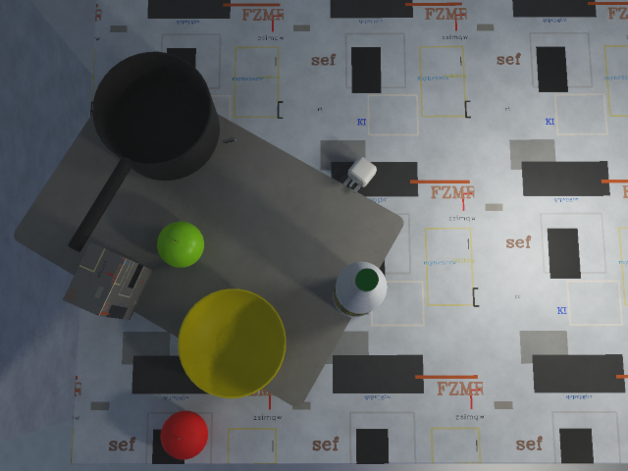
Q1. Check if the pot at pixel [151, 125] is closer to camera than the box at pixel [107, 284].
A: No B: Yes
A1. A

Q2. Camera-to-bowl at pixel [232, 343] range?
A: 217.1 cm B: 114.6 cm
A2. B

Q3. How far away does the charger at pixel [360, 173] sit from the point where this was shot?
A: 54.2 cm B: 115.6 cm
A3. B

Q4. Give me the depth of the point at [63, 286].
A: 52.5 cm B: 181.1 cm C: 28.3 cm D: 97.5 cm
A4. B

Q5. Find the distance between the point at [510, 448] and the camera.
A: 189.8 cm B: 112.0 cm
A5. B

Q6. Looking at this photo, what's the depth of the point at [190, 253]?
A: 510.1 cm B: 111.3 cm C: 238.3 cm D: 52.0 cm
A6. B

